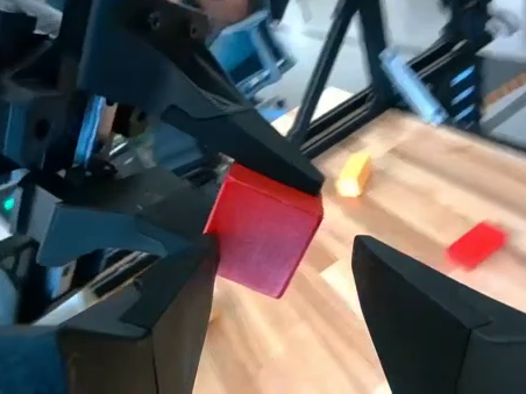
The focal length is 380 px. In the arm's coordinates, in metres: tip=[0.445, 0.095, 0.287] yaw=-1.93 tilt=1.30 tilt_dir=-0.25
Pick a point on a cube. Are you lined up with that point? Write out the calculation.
Cube: at (263, 230)
Spot straight below the gripper: below the picture
Offset right in the picture ~ -0.006 m
Offset up in the picture ~ 0.008 m
Picture right, in the arm's axes = (cos(yaw), sin(yaw)) = (cos(-1.93), sin(-1.93)) = (-0.352, -0.936)
Picture up, in the arm's axes = (-sin(yaw), cos(yaw)) = (0.936, -0.352)
Move = offset right * picture right + offset up * picture up = -0.006 * (-0.352, -0.936) + 0.008 * (0.936, -0.352) = (0.010, 0.003) m
Goal = tip + move = (0.445, 0.095) + (0.010, 0.003) = (0.455, 0.098) m
Distance to move = sqrt(0.010**2 + 0.003**2) = 0.010 m
Lined up (within 0.02 m)? 0.010 < 0.02, so yes
